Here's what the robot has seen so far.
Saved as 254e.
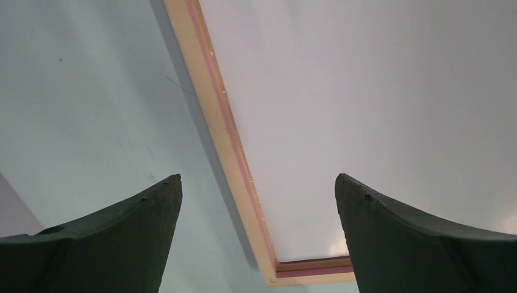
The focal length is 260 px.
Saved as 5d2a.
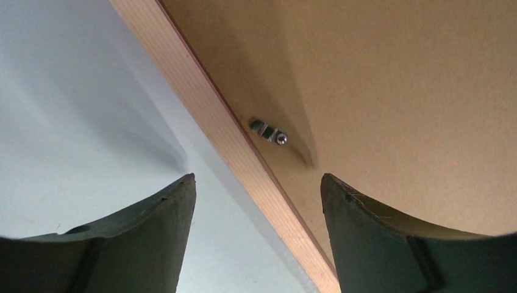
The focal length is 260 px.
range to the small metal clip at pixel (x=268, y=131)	149 mm
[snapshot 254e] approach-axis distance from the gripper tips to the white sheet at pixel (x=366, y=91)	82 mm
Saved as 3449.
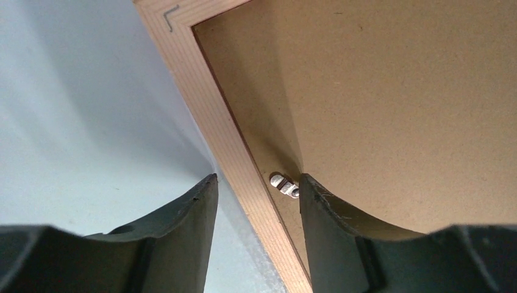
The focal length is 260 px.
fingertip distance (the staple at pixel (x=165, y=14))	93 mm
